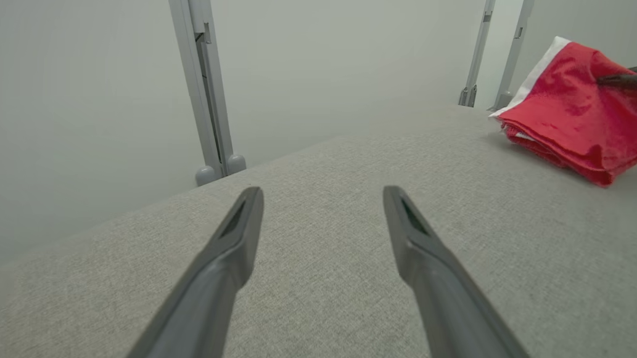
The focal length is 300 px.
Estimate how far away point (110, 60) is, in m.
0.440
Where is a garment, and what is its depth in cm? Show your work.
Position in the image: (594, 127)
Edges: (558, 166), (620, 66)
Span in pixels = √((620 − 558)² + (166 − 66)²) = 118 px
Physical span ≈ 13.2 cm
Distance from the camera = focal length × physical span / span in pixels = 300 × 13.2 / 118 = 33.6 cm
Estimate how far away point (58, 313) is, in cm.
18.5
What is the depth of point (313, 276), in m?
0.208
